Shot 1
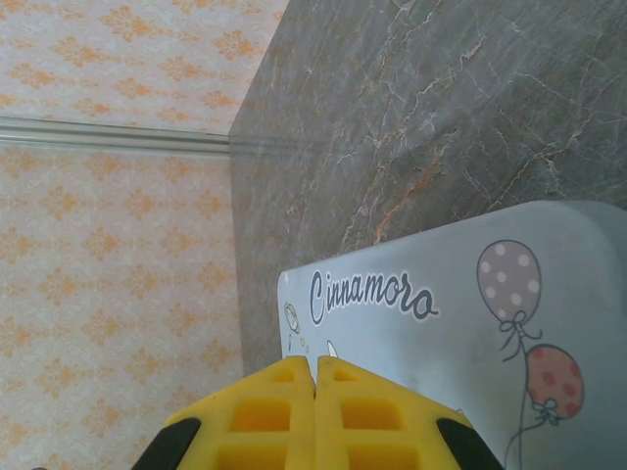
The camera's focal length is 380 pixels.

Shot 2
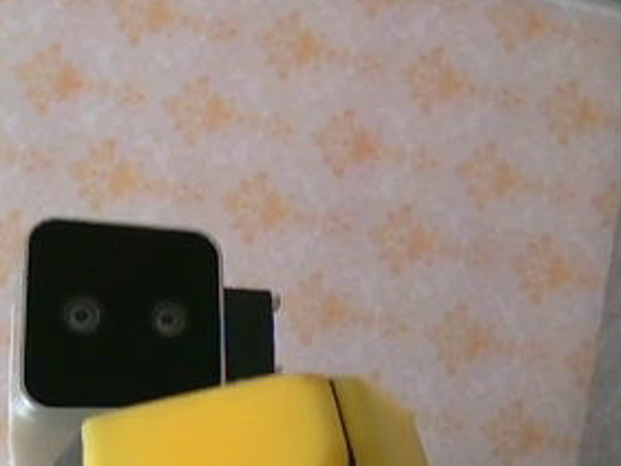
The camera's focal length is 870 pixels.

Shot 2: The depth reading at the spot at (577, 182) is 74 cm.
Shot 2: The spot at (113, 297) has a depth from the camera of 19 cm.
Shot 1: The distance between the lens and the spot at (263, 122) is 50 cm.
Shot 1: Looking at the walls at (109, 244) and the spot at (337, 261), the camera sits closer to the spot at (337, 261).
